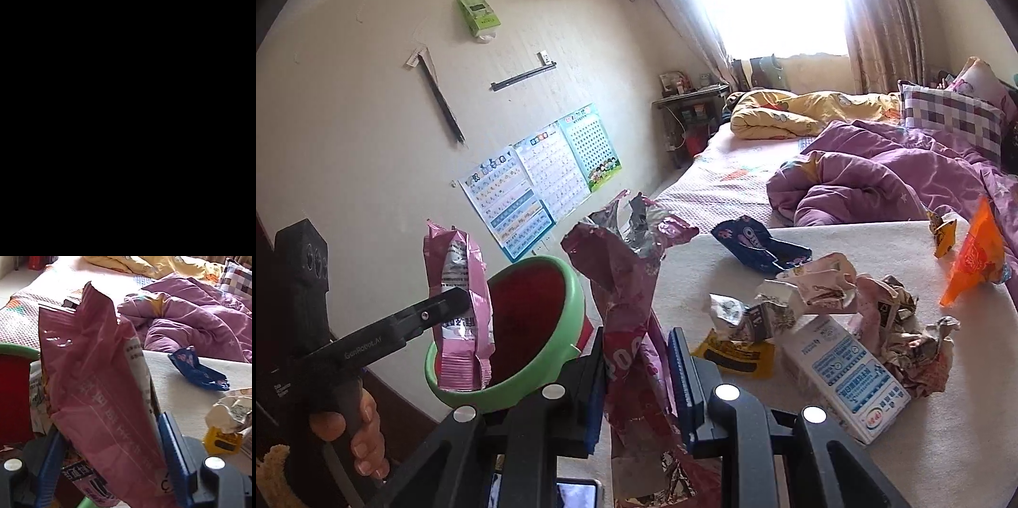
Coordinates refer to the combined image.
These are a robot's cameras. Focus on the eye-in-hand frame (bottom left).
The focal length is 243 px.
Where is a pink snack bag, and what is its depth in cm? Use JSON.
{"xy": [101, 409], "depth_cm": 10.2}
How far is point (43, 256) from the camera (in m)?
2.51
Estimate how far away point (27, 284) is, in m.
2.26
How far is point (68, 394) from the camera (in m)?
0.10
